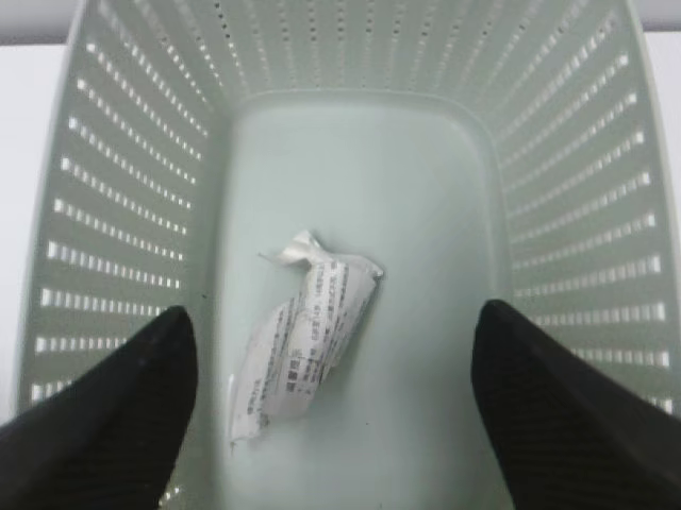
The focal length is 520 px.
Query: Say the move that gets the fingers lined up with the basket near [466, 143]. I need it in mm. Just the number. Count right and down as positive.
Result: 55, -19
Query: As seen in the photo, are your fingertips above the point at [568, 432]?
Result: yes
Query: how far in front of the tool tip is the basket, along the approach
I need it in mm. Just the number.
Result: 107
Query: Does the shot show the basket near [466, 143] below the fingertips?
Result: no
